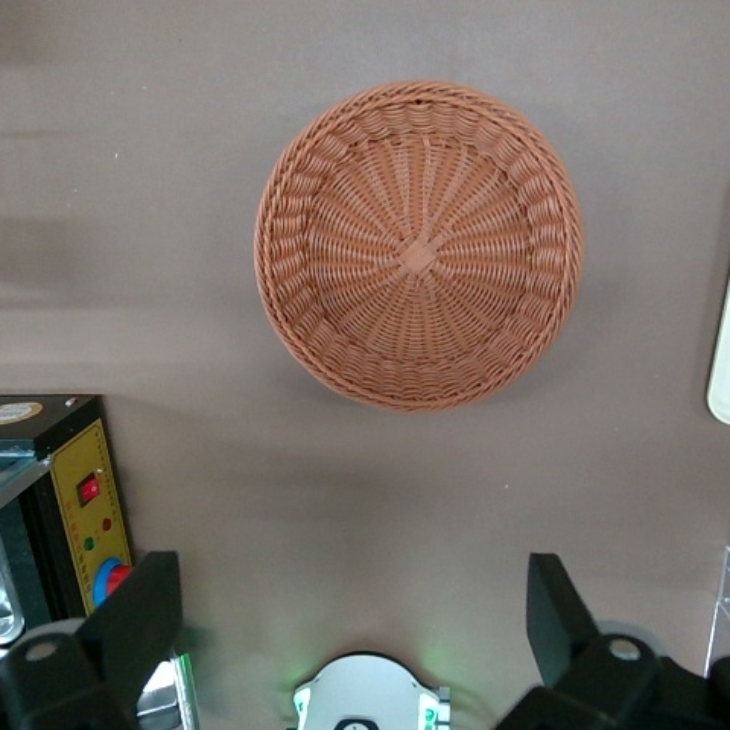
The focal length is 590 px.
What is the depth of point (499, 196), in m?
0.549
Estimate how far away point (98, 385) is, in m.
0.644
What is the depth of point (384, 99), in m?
0.493
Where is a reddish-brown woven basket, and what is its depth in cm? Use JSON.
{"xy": [420, 219], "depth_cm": 56.0}
